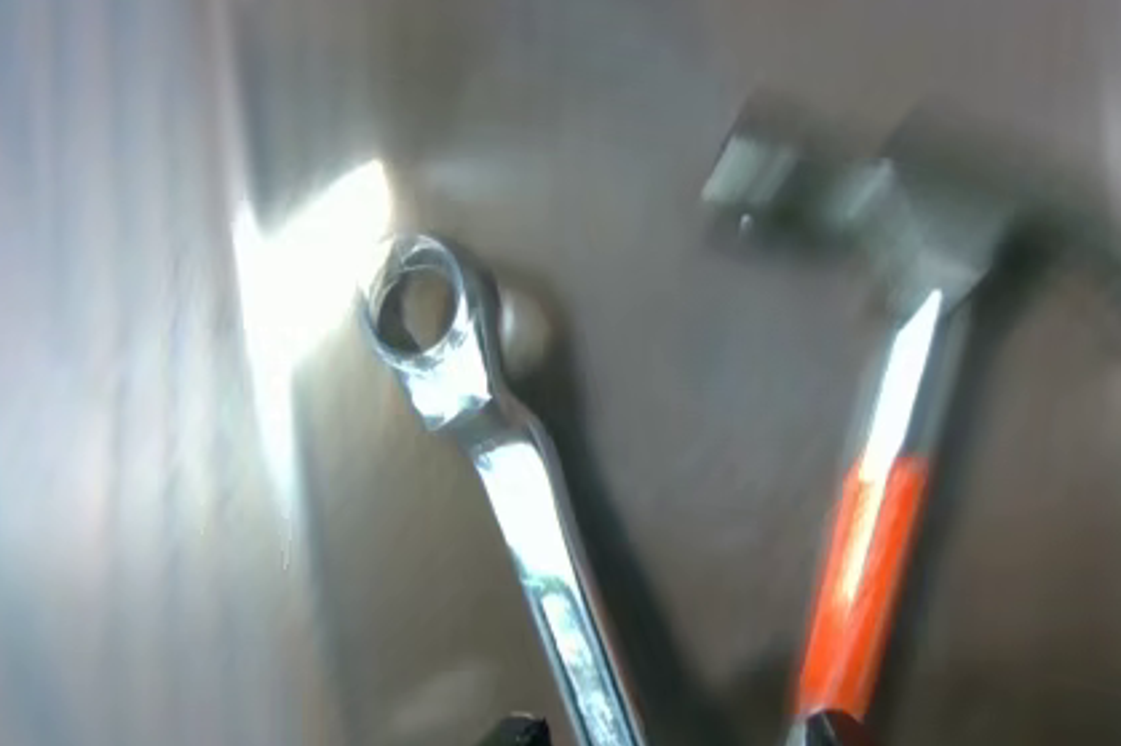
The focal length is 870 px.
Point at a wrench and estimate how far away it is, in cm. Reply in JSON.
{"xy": [466, 405], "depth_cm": 13.0}
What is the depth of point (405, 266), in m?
0.131
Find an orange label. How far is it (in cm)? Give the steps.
Pixel: (876, 498)
Edge pixels: (822, 576), (895, 593)
Apparent span = sqrt((895 - 822)^2 + (593 - 576)^2) = 75 px
True span ≈ 1.0 cm
Distance from the camera = focal length * true span / apparent span = 870 * 1.0 / 75 = 11.6 cm
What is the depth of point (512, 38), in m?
0.127
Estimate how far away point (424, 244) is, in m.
0.131
